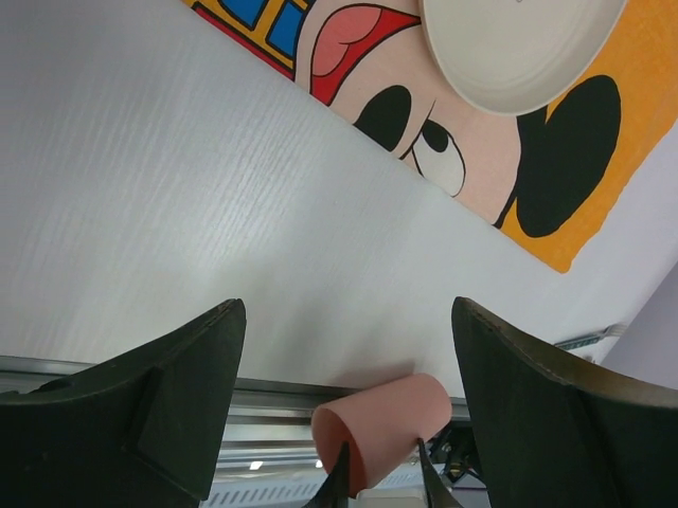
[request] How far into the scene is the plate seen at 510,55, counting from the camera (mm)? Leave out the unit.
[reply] 316
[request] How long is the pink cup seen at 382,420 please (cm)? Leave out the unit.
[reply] 15
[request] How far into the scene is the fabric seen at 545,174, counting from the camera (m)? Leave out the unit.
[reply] 0.41
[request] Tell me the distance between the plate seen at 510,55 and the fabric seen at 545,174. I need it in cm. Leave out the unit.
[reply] 14
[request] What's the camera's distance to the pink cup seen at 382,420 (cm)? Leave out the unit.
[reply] 37
